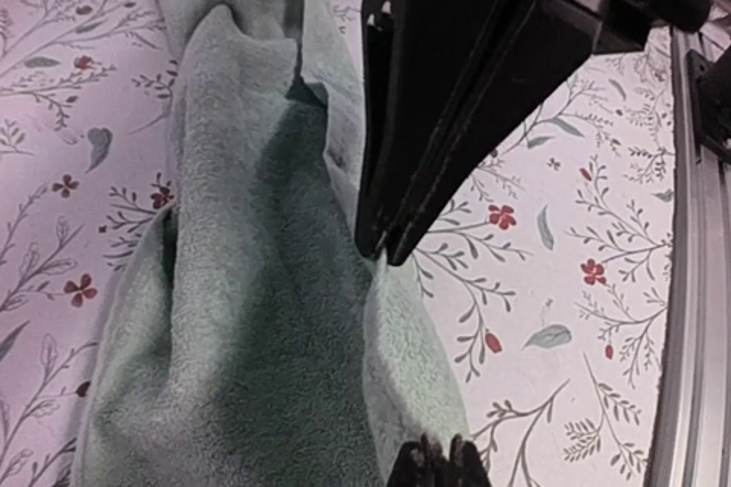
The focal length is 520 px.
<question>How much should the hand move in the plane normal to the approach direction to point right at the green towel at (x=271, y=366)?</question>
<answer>Left by 6.1 centimeters / down by 4.4 centimeters.</answer>
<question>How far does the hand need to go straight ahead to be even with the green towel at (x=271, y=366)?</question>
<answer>7.1 centimeters.</answer>
